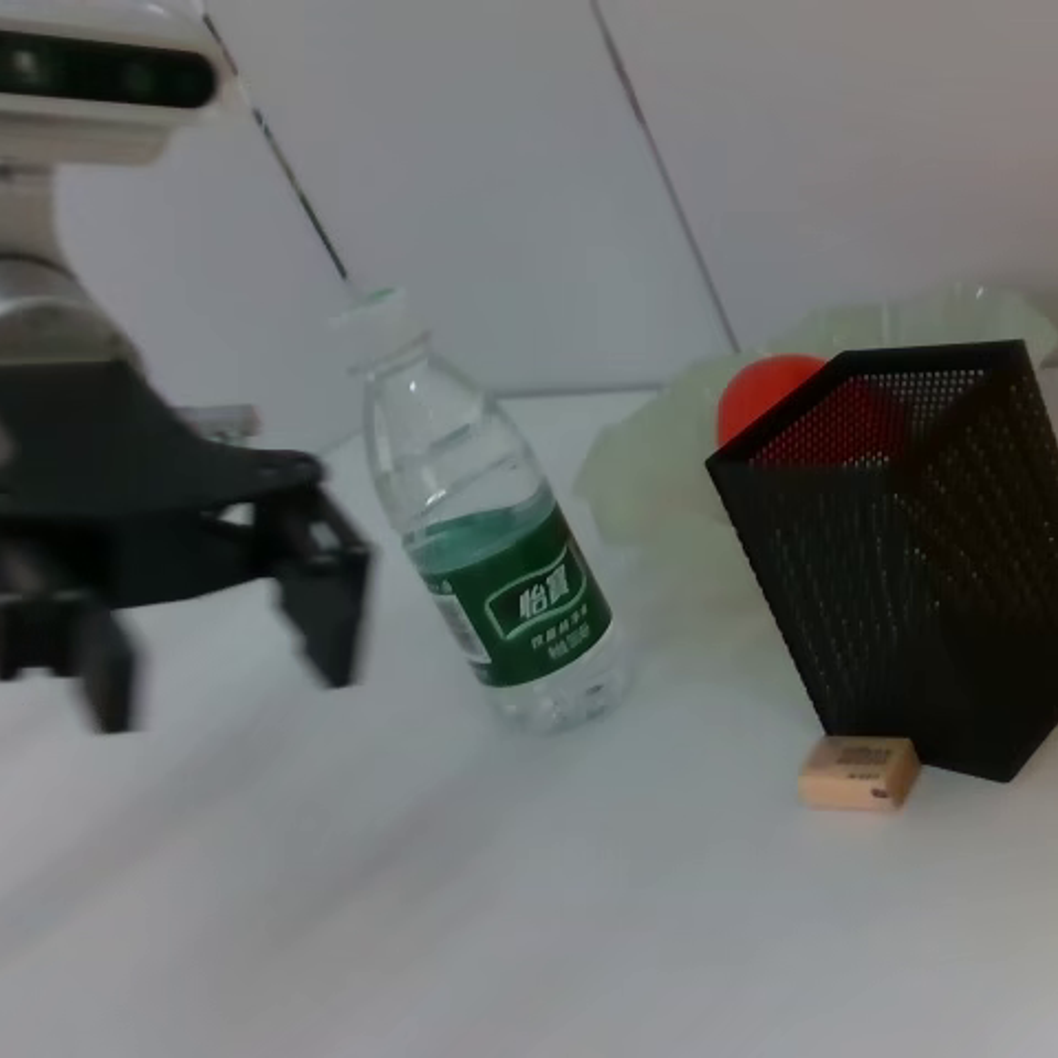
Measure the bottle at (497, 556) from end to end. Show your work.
True size ≈ 17.5 cm
Edge pixels: (366, 304), (583, 719)
Apparent size = √((583 − 366)² + (719 − 304)²) = 468 px
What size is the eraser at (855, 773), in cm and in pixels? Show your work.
True size ≈ 3.5 cm
Edge pixels: (801, 771), (915, 776)
Apparent size = √((915 − 801)² + (776 − 771)²) = 114 px
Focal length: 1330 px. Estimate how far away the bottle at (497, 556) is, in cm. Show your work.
Depth = focal length × true size / apparent size = 1330 × 17.5 / 468 = 49.7 cm
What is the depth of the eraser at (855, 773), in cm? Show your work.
Depth = focal length × true size / apparent size = 1330 × 3.5 / 114 = 40.8 cm
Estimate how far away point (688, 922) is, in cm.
39.3
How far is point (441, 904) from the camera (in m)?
0.451
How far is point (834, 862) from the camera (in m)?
0.391
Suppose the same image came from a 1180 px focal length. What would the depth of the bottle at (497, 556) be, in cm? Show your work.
Depth = focal length × true size / apparent size = 1180 × 17.5 / 468 = 44.1 cm
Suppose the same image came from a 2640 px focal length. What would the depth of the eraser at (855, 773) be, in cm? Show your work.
Depth = focal length × true size / apparent size = 2640 × 3.5 / 114 = 81.1 cm
